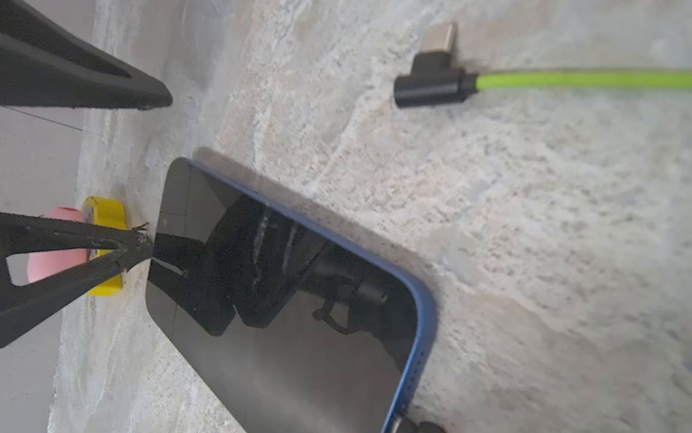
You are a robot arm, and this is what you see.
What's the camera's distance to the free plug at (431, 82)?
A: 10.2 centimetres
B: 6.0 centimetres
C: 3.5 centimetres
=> A
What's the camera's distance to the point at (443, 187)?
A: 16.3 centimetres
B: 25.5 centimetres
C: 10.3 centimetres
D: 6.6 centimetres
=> C
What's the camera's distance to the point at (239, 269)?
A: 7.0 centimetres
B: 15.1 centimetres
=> B
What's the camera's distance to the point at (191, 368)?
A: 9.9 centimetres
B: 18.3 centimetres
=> B
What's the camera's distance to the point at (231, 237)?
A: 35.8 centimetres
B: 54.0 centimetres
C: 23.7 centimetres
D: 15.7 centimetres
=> D
